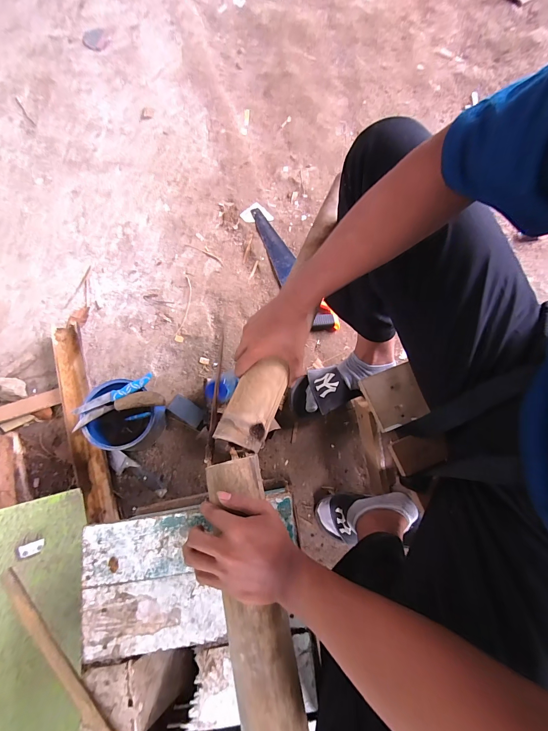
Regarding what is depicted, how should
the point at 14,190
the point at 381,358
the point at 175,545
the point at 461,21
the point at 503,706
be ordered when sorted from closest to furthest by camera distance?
the point at 503,706 → the point at 175,545 → the point at 381,358 → the point at 14,190 → the point at 461,21

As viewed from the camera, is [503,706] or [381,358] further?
[381,358]

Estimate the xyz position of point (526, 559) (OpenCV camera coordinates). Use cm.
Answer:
(26.9, 20.8, 31.5)

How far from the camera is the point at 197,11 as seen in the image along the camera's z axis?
1261 millimetres

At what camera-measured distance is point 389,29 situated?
1317 mm

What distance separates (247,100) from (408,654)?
149.0 centimetres

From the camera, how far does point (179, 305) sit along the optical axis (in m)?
0.874

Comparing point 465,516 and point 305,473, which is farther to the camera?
point 305,473

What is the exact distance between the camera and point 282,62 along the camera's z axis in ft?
3.950

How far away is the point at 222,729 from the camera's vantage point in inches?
13.89

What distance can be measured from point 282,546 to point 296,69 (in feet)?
5.177

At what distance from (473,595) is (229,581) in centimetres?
25.8

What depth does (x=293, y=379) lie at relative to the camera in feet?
1.543

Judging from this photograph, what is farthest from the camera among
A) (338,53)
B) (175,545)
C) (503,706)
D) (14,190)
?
(338,53)

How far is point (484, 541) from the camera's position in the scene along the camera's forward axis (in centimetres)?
33.2

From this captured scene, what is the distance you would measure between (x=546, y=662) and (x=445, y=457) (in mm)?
279

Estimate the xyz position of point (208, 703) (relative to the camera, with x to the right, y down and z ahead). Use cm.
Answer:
(-8.0, 41.7, 36.0)

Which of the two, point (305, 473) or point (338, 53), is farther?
point (338, 53)

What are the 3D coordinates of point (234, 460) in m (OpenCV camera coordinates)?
(-0.053, 0.128, 0.402)

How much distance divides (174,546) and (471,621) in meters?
0.347

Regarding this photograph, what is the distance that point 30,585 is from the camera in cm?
54.4

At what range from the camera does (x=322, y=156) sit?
1041 millimetres

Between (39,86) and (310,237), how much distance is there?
127.8cm
